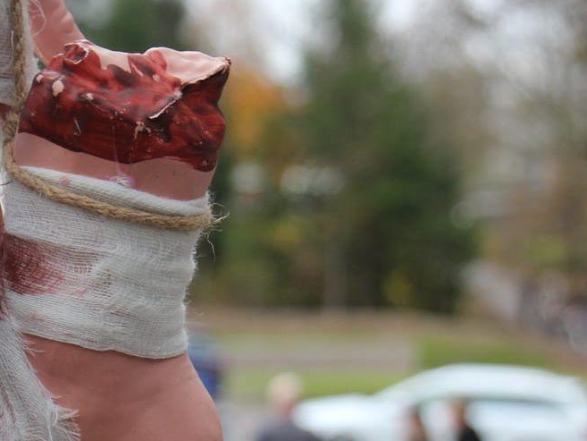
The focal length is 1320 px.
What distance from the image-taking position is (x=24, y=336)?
148 cm

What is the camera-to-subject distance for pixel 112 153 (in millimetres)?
1471

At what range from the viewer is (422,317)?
39155 mm

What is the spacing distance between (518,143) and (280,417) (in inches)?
1374

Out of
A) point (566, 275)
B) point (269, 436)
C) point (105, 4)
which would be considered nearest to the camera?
point (269, 436)

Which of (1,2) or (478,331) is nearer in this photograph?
(1,2)

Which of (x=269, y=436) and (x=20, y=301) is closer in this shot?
(x=20, y=301)

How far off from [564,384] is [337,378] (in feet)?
22.9

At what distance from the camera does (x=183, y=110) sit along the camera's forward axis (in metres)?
1.49

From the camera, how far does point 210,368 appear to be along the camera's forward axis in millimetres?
9815

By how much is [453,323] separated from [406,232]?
307 centimetres

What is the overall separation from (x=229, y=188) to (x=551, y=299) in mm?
12191

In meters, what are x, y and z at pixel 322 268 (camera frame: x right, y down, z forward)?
(0.87, 1.44, 39.34)

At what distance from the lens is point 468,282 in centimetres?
4184

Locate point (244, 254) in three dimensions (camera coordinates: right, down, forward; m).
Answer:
(-1.45, 1.00, 38.87)

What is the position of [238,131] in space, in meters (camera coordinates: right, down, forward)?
(-1.70, -2.77, 41.10)

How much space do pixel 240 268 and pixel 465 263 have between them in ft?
22.2

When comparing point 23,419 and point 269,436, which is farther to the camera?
point 269,436

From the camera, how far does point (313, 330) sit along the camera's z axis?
35.4m

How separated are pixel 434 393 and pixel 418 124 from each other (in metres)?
18.2

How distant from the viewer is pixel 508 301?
155ft

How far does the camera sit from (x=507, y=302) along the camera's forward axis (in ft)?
155

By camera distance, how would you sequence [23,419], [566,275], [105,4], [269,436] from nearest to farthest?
[23,419] → [269,436] → [105,4] → [566,275]
